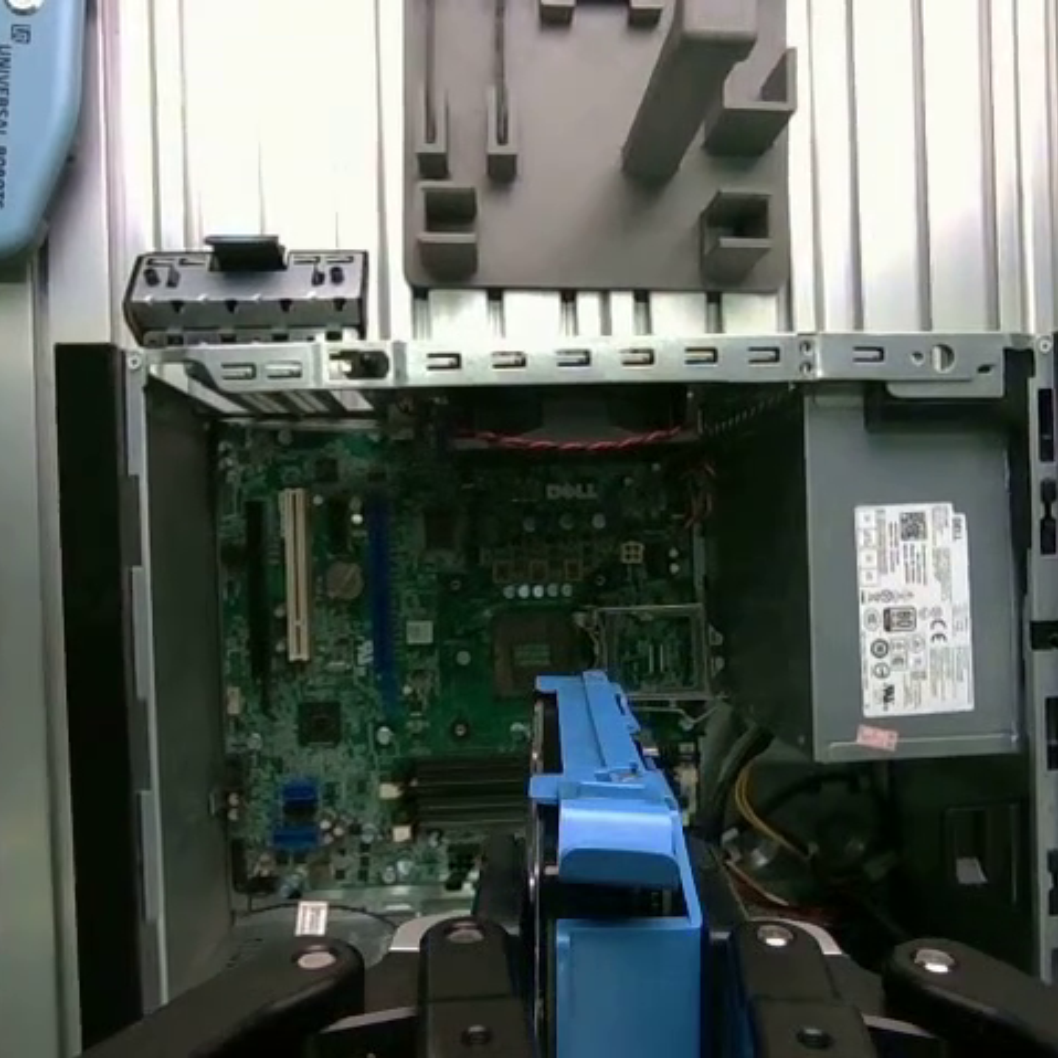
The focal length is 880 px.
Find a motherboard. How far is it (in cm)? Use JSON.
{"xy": [405, 575], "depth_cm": 44.7}
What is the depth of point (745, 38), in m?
0.33
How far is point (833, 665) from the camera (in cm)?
31.8
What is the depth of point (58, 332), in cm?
45.2
